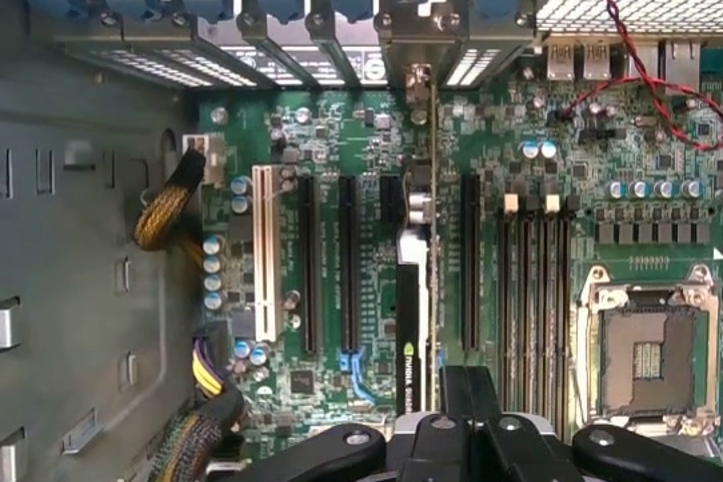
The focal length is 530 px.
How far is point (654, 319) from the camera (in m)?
0.28
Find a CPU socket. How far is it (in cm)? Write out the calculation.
Location: (647, 353)
Endpoints: (576, 350), (718, 350)
Size in the image = 718 − 576 = 142 px
Actual size ≈ 7.8 cm
Distance = focal length × actual size / size in the image = 530 × 7.8 / 142 = 29.1 cm
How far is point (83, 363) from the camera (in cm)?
18.1
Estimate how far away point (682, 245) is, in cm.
27.6
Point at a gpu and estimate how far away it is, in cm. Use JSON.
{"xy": [414, 313], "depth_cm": 20.1}
